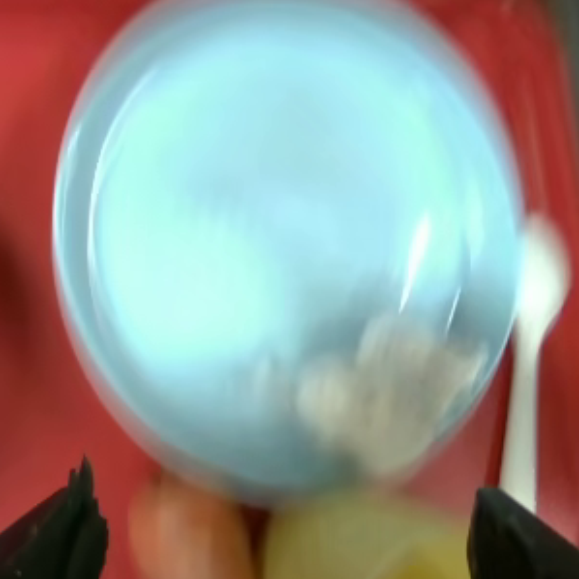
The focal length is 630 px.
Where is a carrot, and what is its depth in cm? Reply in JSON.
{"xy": [188, 527], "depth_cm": 19.0}
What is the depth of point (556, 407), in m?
0.291
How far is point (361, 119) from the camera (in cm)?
25.1
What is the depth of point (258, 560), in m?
0.211
